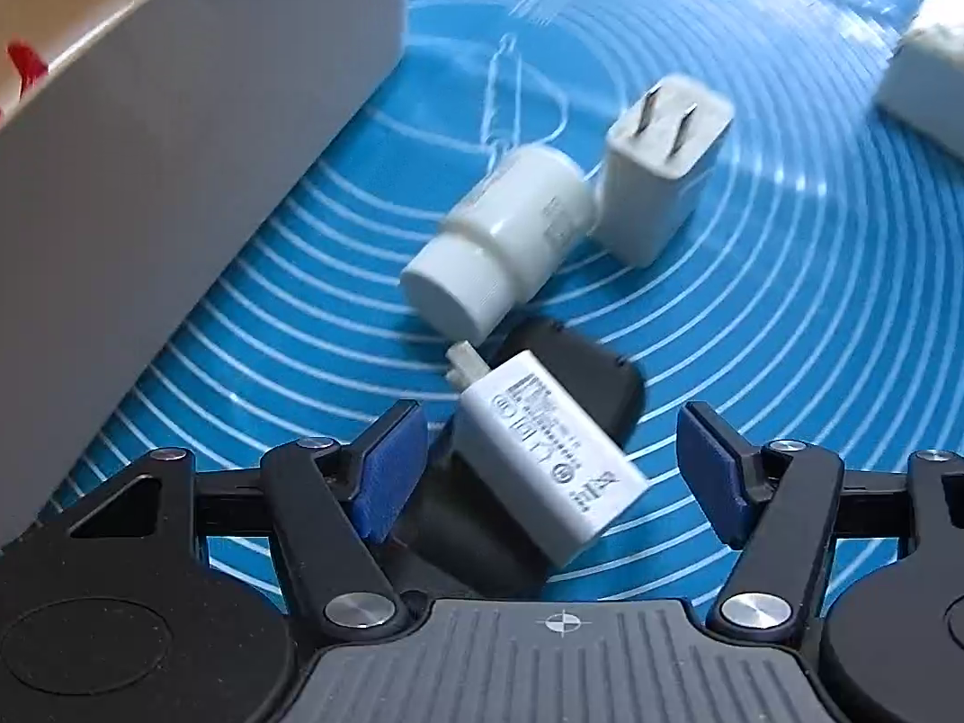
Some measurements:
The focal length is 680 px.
Query: If you listed the objects in the order a Hebrew reader scans a line, which comes first, the white charger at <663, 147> or the white bottle at <493, 252>?
Result: The white charger.
Query: To push the white charger away from the white bottle at <493, 252>, which side of the white charger does my hand go on, right or left, from the camera's view?
Result: Left.
